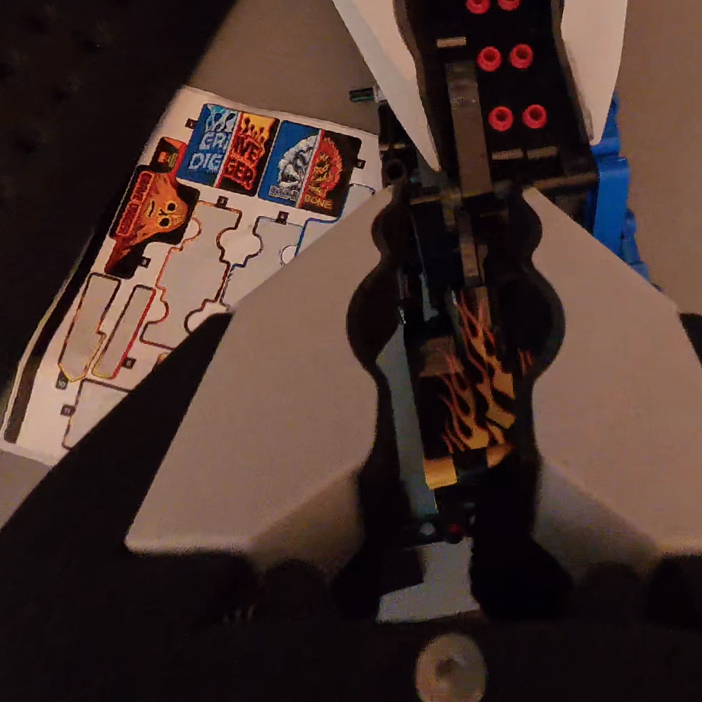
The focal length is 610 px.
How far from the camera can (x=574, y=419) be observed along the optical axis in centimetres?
7.5

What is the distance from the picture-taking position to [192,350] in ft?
0.303

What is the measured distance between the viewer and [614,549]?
67 mm

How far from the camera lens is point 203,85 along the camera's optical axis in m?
0.244

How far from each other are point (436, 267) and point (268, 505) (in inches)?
3.55

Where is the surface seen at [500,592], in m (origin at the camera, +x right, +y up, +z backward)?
(0.050, -0.076, -0.208)

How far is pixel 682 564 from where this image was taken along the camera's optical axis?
61mm

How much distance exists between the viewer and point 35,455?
0.237m

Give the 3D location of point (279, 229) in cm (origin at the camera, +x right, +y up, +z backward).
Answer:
(-2.5, 4.7, -23.3)

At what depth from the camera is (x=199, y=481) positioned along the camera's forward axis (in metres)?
0.076

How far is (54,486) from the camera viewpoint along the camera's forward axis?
0.256ft

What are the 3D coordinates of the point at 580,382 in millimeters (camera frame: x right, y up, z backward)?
(31, -4, -79)

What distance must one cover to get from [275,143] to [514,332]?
13.5cm

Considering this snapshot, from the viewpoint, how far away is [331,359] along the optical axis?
0.088 m
